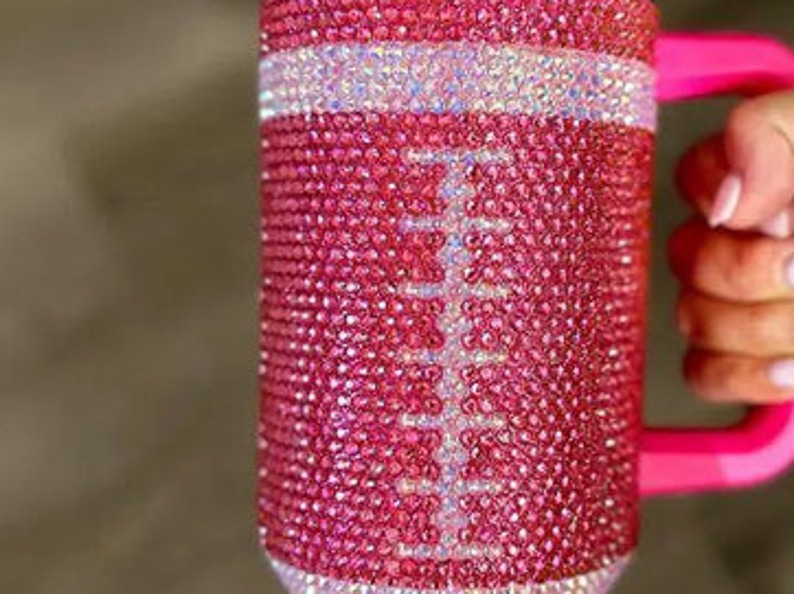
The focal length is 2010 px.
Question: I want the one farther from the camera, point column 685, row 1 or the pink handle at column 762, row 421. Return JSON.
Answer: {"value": "point column 685, row 1"}

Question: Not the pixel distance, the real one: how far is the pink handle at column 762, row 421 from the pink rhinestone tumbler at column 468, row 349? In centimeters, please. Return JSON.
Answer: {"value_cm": 12.9}

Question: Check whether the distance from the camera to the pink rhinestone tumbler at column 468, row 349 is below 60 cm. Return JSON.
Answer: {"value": true}

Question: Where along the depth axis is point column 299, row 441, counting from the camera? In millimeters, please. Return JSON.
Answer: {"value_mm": 514}

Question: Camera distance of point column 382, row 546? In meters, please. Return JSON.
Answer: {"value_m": 0.502}

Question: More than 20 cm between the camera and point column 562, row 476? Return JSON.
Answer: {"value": true}

